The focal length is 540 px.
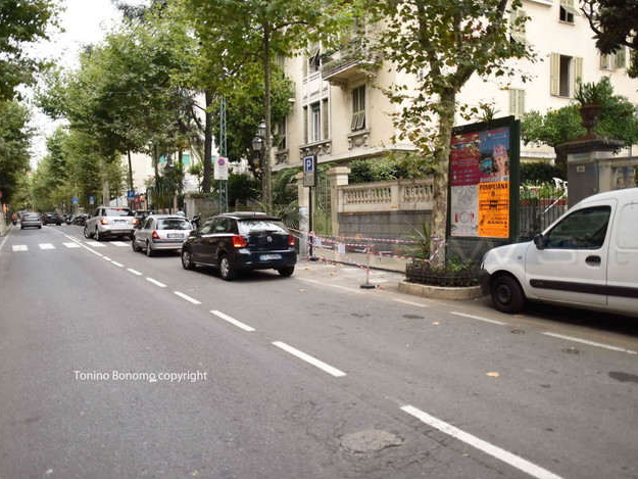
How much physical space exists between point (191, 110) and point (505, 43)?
23.8m

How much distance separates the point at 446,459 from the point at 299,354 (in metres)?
2.75

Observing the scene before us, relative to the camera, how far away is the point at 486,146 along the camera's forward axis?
35.8 feet

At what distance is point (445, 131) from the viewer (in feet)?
35.1

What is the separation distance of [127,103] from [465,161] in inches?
927

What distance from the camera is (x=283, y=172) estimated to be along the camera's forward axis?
925 inches

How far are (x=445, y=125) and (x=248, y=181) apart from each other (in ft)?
67.7

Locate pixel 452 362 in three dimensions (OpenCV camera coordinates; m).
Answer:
(1.43, 1.31, 5.84)

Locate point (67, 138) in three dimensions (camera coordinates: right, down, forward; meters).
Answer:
(-25.76, -10.37, 55.59)

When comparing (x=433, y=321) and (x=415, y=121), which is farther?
(x=415, y=121)

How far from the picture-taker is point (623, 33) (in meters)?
15.6

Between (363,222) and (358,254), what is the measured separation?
1.12 metres

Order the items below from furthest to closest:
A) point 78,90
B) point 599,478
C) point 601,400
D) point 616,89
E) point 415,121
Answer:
point 78,90, point 616,89, point 415,121, point 601,400, point 599,478

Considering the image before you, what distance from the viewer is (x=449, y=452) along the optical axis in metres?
3.65

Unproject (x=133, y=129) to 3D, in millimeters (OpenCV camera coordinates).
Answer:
(-10415, -6179, 30412)

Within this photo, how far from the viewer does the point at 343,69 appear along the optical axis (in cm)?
2328

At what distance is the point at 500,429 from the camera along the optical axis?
4.03 metres

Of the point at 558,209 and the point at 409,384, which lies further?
the point at 558,209

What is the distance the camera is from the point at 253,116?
93.1ft

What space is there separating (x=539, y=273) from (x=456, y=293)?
223 centimetres

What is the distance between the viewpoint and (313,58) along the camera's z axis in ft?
91.1

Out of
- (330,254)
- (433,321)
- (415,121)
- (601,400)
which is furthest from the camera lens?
(330,254)

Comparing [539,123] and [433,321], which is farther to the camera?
[539,123]
